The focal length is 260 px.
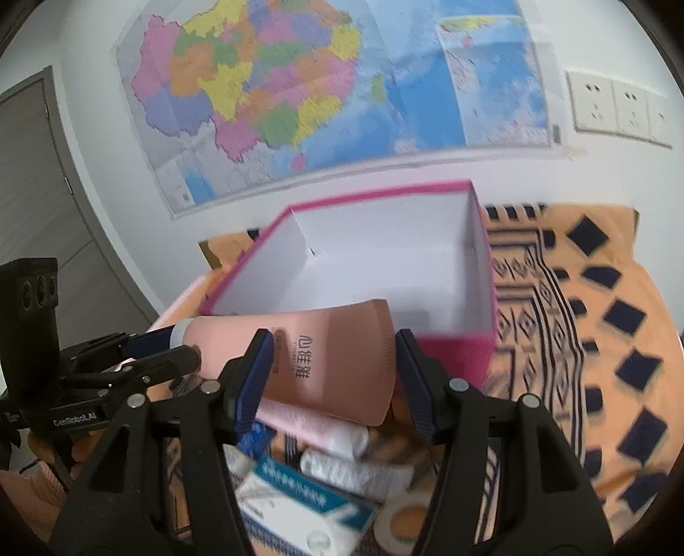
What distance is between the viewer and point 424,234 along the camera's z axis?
1.218 ft

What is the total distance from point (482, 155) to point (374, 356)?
332 mm

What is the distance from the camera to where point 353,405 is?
10.7cm

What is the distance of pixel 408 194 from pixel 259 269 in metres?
0.233

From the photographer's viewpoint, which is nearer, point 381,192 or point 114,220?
point 381,192

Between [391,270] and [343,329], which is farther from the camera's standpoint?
[391,270]

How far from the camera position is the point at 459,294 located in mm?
296

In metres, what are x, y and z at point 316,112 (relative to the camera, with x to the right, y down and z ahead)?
(-0.023, -0.242, 0.357)

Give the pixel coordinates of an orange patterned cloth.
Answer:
(599, 308)

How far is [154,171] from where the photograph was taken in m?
0.609

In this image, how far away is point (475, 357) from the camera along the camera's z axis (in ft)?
0.490

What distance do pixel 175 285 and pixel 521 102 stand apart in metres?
1.248

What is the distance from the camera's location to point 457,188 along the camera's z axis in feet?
0.996

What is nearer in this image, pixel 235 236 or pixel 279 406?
pixel 279 406

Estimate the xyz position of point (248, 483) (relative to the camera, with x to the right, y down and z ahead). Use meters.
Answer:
(-0.075, 0.194, 0.170)

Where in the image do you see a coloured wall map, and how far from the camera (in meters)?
(324, 86), 0.324 meters

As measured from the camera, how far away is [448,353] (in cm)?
15.6

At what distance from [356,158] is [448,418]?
1.264 feet

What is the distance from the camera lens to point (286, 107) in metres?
0.367
